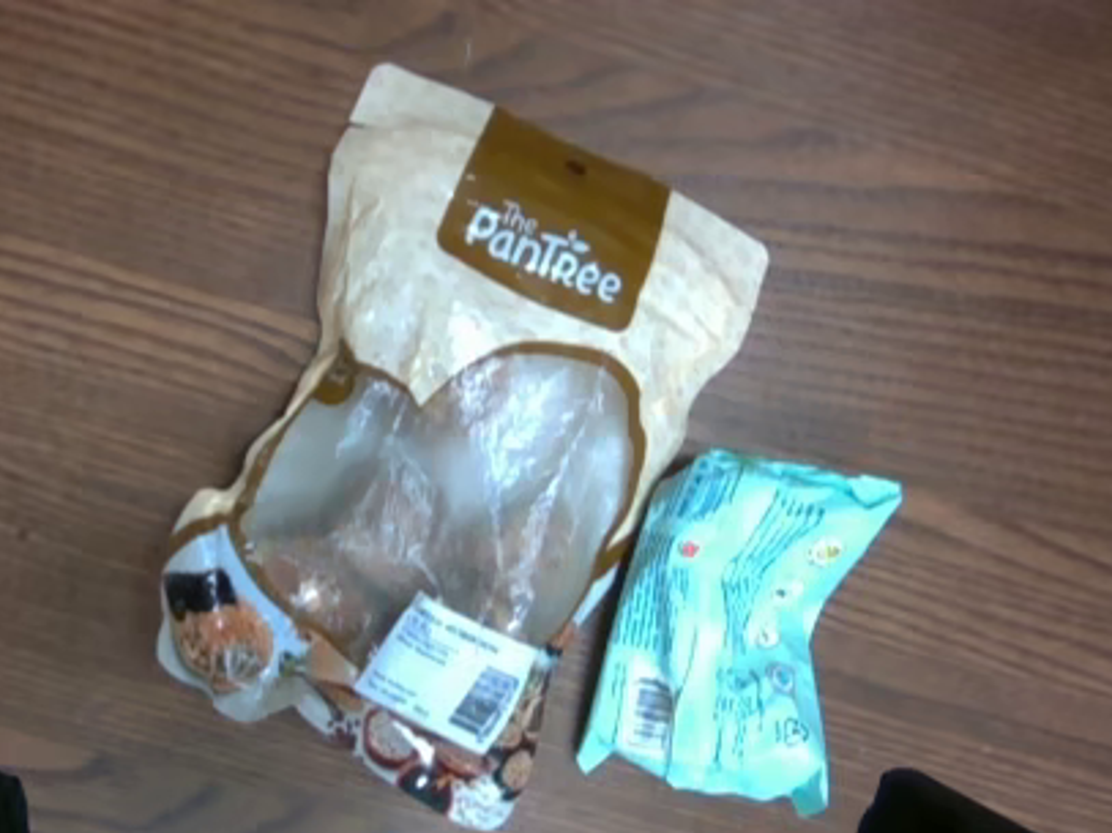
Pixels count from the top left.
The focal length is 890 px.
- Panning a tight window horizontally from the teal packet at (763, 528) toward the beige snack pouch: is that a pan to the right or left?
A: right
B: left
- B
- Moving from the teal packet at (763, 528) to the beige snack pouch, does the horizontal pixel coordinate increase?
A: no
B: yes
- A
